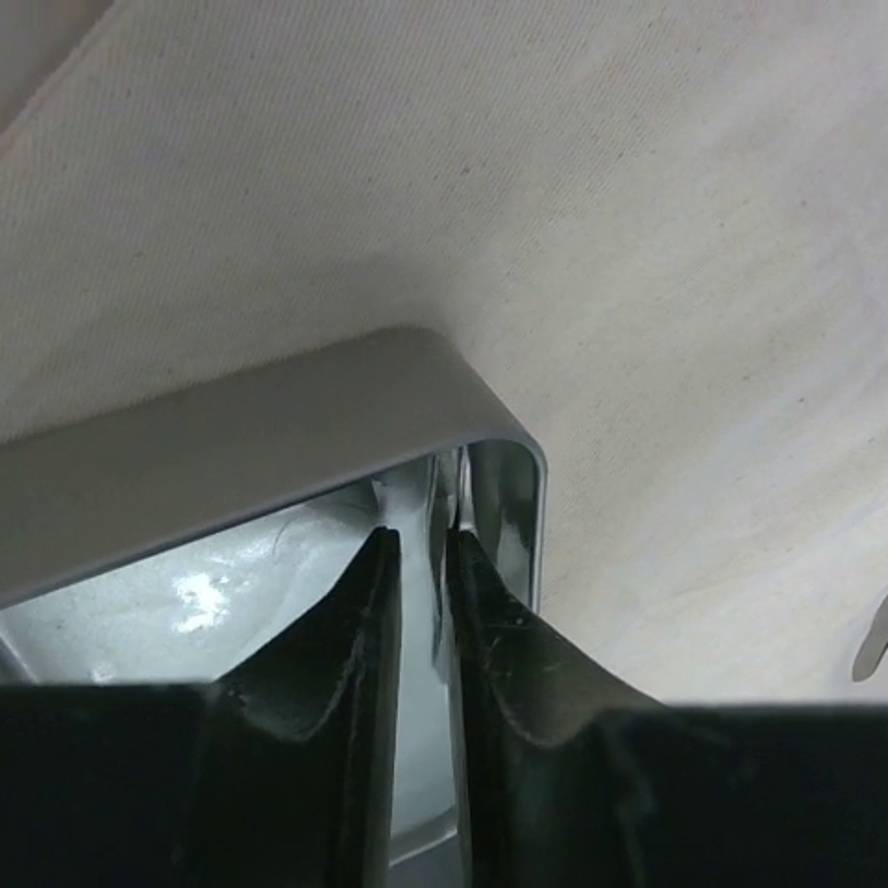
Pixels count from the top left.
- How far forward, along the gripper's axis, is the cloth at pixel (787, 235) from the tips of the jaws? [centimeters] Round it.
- 4 cm
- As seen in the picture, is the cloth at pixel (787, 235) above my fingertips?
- Yes
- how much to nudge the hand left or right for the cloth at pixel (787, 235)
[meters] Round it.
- Right 0.07 m
